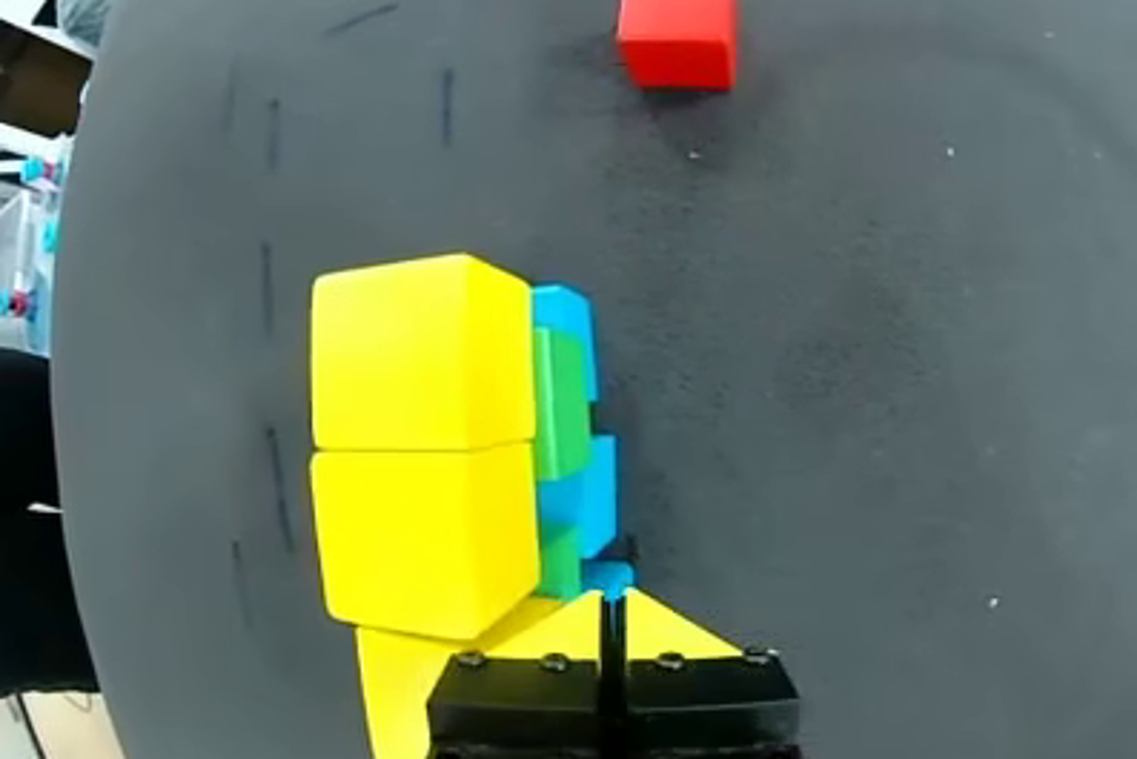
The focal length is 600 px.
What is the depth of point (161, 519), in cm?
21.7
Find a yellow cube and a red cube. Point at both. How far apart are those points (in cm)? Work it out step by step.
Yellow cube: at (419, 342), depth: about 8.9 cm
Red cube: at (674, 4), depth: about 14.4 cm
Gap across the image: about 10.7 cm
Depth gap = 14.4 - 8.9 = 5.5 cm
Distance = sqrt(gap across the image^2 + depth gap^2) = sqrt(10.7^2 + 5.5^2) = 12.0 cm
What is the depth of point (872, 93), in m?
0.16
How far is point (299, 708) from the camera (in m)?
0.20
